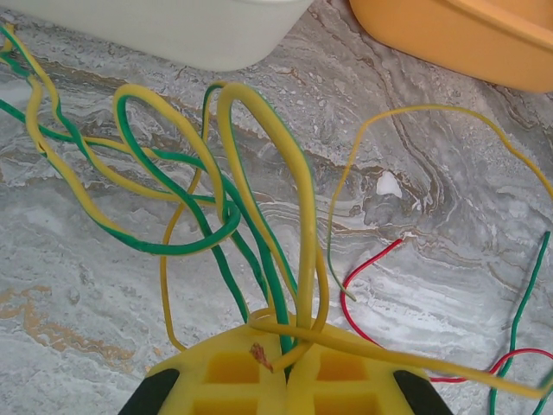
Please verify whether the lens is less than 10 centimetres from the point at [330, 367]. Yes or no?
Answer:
yes
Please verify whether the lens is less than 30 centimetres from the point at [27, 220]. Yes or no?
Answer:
yes
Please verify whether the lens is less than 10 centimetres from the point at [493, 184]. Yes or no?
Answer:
no
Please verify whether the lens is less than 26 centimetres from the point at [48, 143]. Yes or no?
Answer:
yes
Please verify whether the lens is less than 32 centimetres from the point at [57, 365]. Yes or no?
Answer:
yes
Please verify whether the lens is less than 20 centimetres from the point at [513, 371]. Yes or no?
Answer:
no
